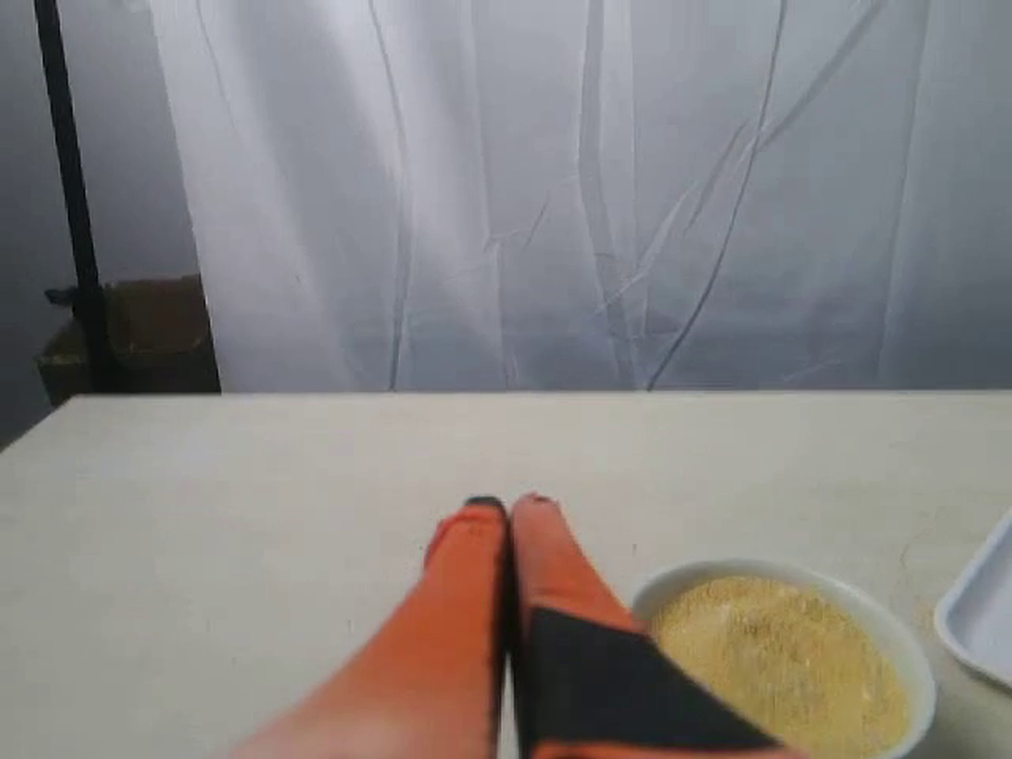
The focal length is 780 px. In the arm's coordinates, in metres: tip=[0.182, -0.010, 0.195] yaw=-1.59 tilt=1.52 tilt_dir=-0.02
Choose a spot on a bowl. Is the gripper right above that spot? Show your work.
Bowl: pixel (897, 644)
Going straight down, the gripper lands: below the image
Offset right in the image ~ 0.163 m
Offset up in the image ~ 0.158 m
Image right, in the arm's axes = (cos(yaw), sin(yaw)) = (cos(-1.59), sin(-1.59)) = (-0.019, -1.000)
Image up, in the arm's axes = (-sin(yaw), cos(yaw)) = (1.000, -0.019)
Move = offset right * image right + offset up * image up = 0.163 * (-0.019, -1.000) + 0.158 * (1.000, -0.019) = (0.155, -0.166) m
Goal = tip + move = (0.182, -0.010) + (0.155, -0.166) = (0.337, -0.176) m
Length of the move = sqrt(0.155**2 + (-0.166)**2) = 0.227 m
Lined up (within 0.02 m)? 0.227 >= 0.02, so no
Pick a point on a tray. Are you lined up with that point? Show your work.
Tray: pixel (974, 609)
Going straight down, the gripper lands: below the image
Offset right in the image ~ 0.250 m
Offset up in the image ~ 0.237 m
Image right, in the arm's axes = (cos(yaw), sin(yaw)) = (cos(-1.59), sin(-1.59)) = (-0.019, -1.000)
Image up, in the arm's axes = (-sin(yaw), cos(yaw)) = (1.000, -0.019)
Move = offset right * image right + offset up * image up = 0.250 * (-0.019, -1.000) + 0.237 * (1.000, -0.019) = (0.232, -0.255) m
Goal = tip + move = (0.182, -0.010) + (0.232, -0.255) = (0.414, -0.265) m
Length of the move = sqrt(0.232**2 + (-0.255)**2) = 0.345 m
Lined up (within 0.02 m)? 0.345 >= 0.02, so no
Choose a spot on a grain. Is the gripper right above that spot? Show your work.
Grain: pixel (764, 641)
Going straight down, the gripper lands: below the image
Offset right in the image ~ 0.114 m
Offset up in the image ~ 0.174 m
Image right, in the arm's axes = (cos(yaw), sin(yaw)) = (cos(-1.59), sin(-1.59)) = (-0.019, -1.000)
Image up, in the arm's axes = (-sin(yaw), cos(yaw)) = (1.000, -0.019)
Move = offset right * image right + offset up * image up = 0.114 * (-0.019, -1.000) + 0.174 * (1.000, -0.019) = (0.172, -0.117) m
Goal = tip + move = (0.182, -0.010) + (0.172, -0.117) = (0.354, -0.127) m
Length of the move = sqrt(0.172**2 + (-0.117)**2) = 0.208 m
Lined up (within 0.02 m)? 0.208 >= 0.02, so no
